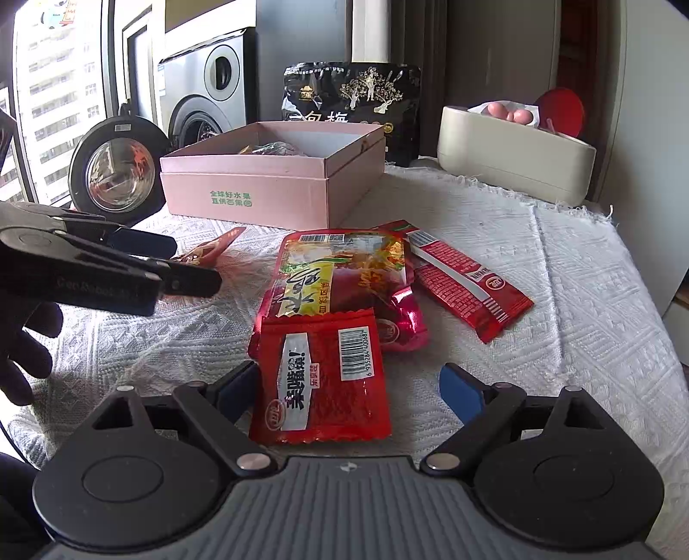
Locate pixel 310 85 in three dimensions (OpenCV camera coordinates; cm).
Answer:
(-6.1, -33.7, 44.9)

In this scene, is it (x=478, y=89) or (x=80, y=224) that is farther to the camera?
(x=478, y=89)

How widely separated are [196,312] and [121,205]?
1.262 meters

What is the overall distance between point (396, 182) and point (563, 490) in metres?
0.390

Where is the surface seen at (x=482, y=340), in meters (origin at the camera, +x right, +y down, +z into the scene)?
(0.078, 0.029, 0.174)

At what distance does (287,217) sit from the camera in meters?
0.269

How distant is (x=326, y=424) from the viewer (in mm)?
122

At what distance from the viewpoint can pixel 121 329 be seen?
0.173m

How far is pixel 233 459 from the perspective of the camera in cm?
5.6

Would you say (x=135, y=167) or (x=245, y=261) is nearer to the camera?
(x=245, y=261)

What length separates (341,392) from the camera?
137 mm

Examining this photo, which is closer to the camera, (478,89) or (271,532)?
(271,532)

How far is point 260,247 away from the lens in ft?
0.839

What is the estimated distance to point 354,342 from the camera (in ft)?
0.513

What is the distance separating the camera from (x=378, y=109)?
16.89 inches

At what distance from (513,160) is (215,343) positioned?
0.418 m

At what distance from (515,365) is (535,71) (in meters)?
0.842
